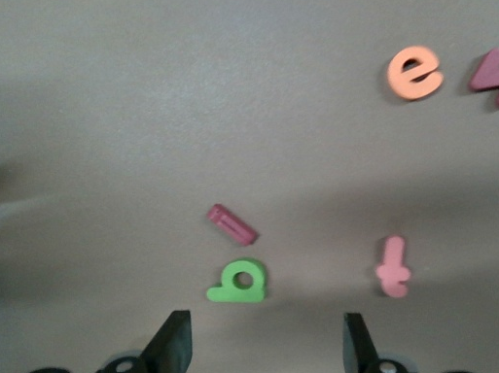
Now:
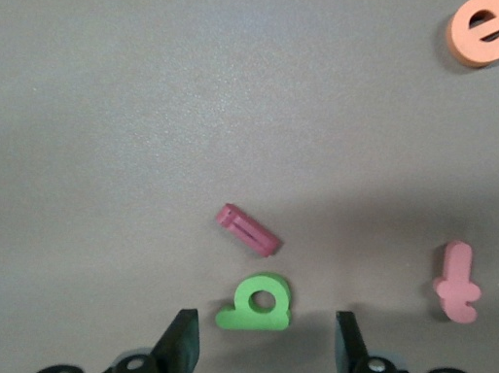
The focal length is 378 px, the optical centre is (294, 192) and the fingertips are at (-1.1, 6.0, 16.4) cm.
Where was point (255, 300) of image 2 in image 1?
[237, 279]
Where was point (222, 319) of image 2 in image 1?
[211, 293]
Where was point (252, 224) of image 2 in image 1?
[235, 221]
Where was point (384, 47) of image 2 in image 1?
[339, 82]
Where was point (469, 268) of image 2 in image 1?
[402, 256]
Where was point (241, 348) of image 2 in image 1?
[227, 316]
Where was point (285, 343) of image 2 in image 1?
[261, 312]
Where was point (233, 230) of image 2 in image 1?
[221, 225]
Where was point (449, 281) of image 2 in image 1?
[387, 265]
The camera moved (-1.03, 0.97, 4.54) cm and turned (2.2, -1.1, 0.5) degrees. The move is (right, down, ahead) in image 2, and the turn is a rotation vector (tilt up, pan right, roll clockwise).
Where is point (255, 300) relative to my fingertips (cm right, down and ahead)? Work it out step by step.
Same point in image 1: (237, 279)
Lens distortion: small
With the camera's turn undone = (237, 279) rotated by (-2.2, 1.1, -0.5) degrees = (245, 295)
Shift in x = 245 - 255 = -10 px
Pixels from centre = 245 - 294 = -49 px
Depth = (focal length · move right - pixels from centre · move ahead) / shift = (378 · (-1.03) - (-49) · 4.54) / (-10) = (-389.34 - (-222.46)) / (-10) = -166.88 / (-10) = 16.7 cm
Right of the camera = (x - centre x) · depth / focal length = (255 - 294) · 16.7 / 378 = -1.7 cm
Down from the camera = (y - centre y) · depth / focal length = (300 - 192) · 16.7 / 378 = 4.8 cm
Offset = (right, down, depth) - fingertips = (-1.7, 4.8, 16.7) - (-1.1, 6.0, 16.4) = (-0.6, -1.2, 0.3) cm
Between the fingers? maybe
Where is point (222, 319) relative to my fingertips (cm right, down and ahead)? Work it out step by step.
Same point in image 1: (211, 293)
Lens distortion: small
With the camera's turn undone = (211, 293) rotated by (-2.2, 1.1, -0.5) degrees = (219, 309)
Shift in y = 309 - 319 = -10 px
Pixels from centre = 309 - 192 = 117 px
Depth = (focal length · move down - pixels from centre · move ahead) / shift = (378 · 0.97 - 117 · 4.54) / (-10) = (366.66 - 531.18) / (-10) = -164.52 / (-10) = 16.5 cm
Right of the camera = (x - centre x) · depth / focal length = (222 - 294) · 16.5 / 378 = -3.1 cm
Down from the camera = (y - centre y) · depth / focal length = (319 - 192) · 16.5 / 378 = 5.5 cm
Offset = (right, down, depth) - fingertips = (-3.1, 5.5, 16.5) - (-1.1, 6.0, 16.4) = (-2.0, -0.5, 0.1) cm
Between the fingers? maybe
